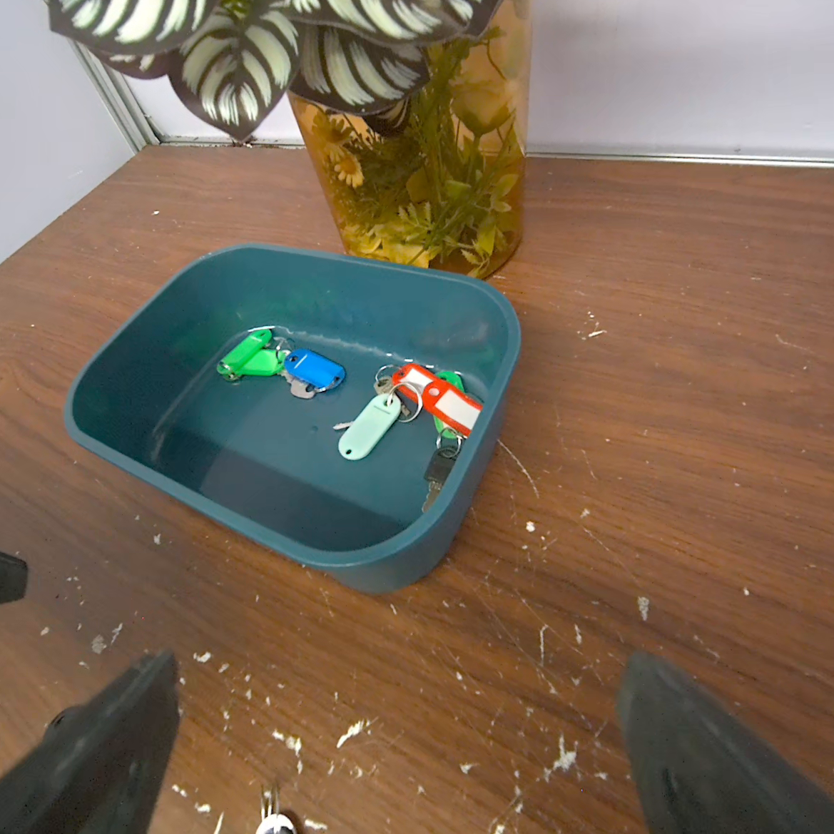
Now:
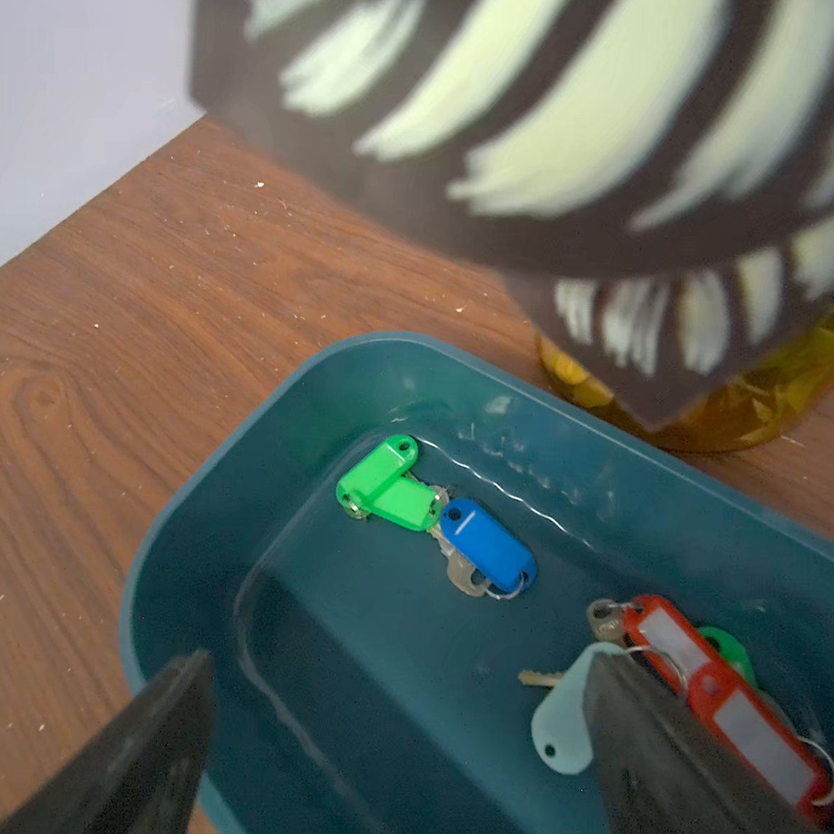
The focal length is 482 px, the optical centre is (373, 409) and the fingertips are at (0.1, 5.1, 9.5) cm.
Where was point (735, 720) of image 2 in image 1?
[445, 404]
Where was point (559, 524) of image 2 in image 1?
[360, 345]
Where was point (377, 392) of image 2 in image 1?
[241, 298]
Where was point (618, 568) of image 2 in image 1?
[394, 359]
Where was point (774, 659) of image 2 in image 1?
[473, 375]
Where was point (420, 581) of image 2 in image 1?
[273, 400]
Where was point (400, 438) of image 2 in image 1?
[260, 329]
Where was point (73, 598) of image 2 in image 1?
[32, 481]
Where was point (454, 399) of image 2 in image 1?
[292, 290]
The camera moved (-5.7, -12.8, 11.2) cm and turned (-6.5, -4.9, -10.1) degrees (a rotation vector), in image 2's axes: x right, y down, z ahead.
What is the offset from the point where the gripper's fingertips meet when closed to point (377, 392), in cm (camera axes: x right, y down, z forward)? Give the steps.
In image 1: (241, 298)
Lens distortion: small
Corrected for the turn = (241, 298) rotated by (6.5, 4.9, 10.1) degrees = (307, 223)
Shift in y = 223 - 392 = -169 px
Pixels from centre = 223 - 409 = -186 px
Depth = (focal length * move down - pixels from centre * move ahead) / shift = (482 * (-12.8) - (-186) * 11.2) / (-169) = (-6169.6 - (-2083.2)) / (-169) = -4086.4 / (-169) = 24.2 cm
Right of the camera = (x - centre x) * depth / focal length = (377 - 373) * 24.2 / 482 = 0.2 cm
Down from the camera = (y - centre y) * depth / focal length = (392 - 409) * 24.2 / 482 = -0.9 cm
From the fingertips = (right, down, depth) - fingertips = (0.2, -0.9, 24.2) - (0.1, 5.1, 9.5) = (0.1, -6.0, 14.7) cm
Is that point where the fingertips would close? no
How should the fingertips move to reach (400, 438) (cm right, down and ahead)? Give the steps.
In image 1: (260, 329)
Lens distortion: small
Corrected for the turn = (260, 329) rotated by (6.5, 4.9, 10.1) degrees = (321, 258)
Shift in y = 258 - 438 = -180 px
Pixels from centre = 258 - 409 = -151 px
Depth = (focal length * move down - pixels from centre * move ahead) / shift = (482 * (-12.8) - (-151) * 11.2) / (-180) = (-6169.6 - (-1691.2)) / (-180) = -4478.4 / (-180) = 24.9 cm
Right of the camera = (x - centre x) * depth / focal length = (400 - 373) * 24.9 / 482 = 1.4 cm
Down from the camera = (y - centre y) * depth / focal length = (438 - 409) * 24.9 / 482 = 1.5 cm
From the fingertips = (right, down, depth) - fingertips = (1.4, 1.5, 24.9) - (0.1, 5.1, 9.5) = (1.3, -3.6, 15.4) cm
Is that point where the fingertips would close? no
